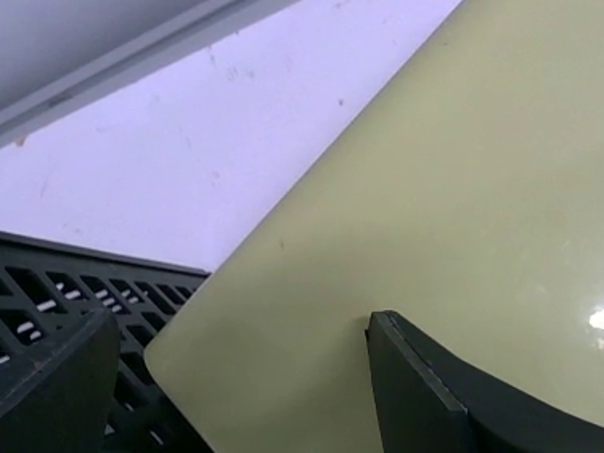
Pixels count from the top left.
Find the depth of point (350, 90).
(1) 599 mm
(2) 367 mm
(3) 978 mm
2
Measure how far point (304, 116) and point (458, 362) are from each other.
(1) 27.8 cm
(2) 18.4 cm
1
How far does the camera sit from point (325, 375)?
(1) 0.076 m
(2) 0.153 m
2
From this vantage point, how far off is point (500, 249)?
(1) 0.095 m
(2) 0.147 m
2
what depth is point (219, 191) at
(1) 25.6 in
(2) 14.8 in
2
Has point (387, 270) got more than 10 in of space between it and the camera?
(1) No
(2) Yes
1
